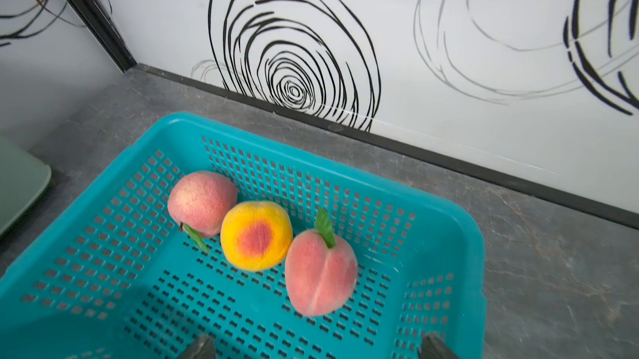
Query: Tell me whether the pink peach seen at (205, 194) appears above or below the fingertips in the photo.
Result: above
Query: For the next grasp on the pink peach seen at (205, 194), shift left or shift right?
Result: left
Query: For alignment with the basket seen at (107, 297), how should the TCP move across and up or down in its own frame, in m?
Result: 0.226 left, 0.135 down
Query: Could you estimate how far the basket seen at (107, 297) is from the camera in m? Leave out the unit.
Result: 0.265
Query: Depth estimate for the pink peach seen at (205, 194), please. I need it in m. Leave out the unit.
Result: 0.271
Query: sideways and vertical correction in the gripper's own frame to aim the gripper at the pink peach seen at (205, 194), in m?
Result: 0.124 left, 0.046 down
